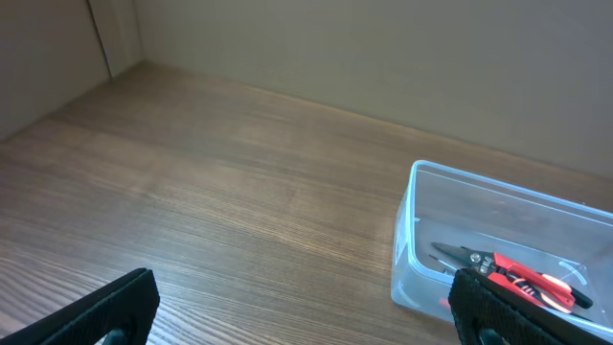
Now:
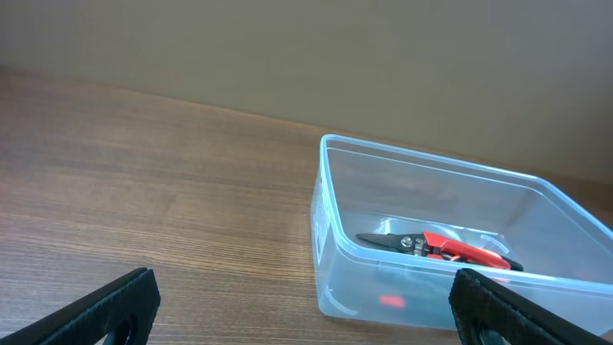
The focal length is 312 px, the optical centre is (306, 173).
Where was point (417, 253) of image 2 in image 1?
[483, 269]
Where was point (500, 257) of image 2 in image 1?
[568, 288]
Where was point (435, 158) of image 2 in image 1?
[519, 189]
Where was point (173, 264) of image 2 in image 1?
[293, 245]
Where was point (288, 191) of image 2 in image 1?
[380, 195]
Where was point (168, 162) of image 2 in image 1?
[290, 160]
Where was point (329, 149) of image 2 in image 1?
[419, 171]
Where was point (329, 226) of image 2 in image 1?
[406, 244]
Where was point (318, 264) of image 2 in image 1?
[395, 264]
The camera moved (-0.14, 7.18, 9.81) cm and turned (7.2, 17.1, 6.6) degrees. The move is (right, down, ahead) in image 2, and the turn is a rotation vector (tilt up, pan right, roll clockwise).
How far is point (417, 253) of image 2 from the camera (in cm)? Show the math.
Match in image 1: (483, 269)
Lens distortion: small
Without the rotation = (483, 269) rotated by (-7.2, -17.1, -6.6) degrees = (390, 285)
Disparity in y = 285 − 253 = 32 px
Pixels from centre = 285 − 173 = 112 px
Depth = (focal length × move down − pixels from centre × move ahead) ÷ disparity = (312 × 7.18 − 112 × 9.81) ÷ 32 = (2240.16 − 1098.72) ÷ 32 = 1141.44 ÷ 32 = 35.7 cm
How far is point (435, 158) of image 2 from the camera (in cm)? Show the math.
Match in image 1: (519, 189)
Lens distortion: small
Without the rotation = (519, 189) rotated by (-7.2, -17.1, -6.6) degrees = (406, 207)
Disparity in y = 207 − 158 = 49 px
Pixels from centre = 207 − 173 = 34 px
Depth = (focal length × move down − pixels from centre × move ahead) ÷ disparity = (312 × 7.18 − 34 × 9.81) ÷ 49 = (2240.16 − 333.54) ÷ 49 = 1906.62 ÷ 49 = 38.9 cm
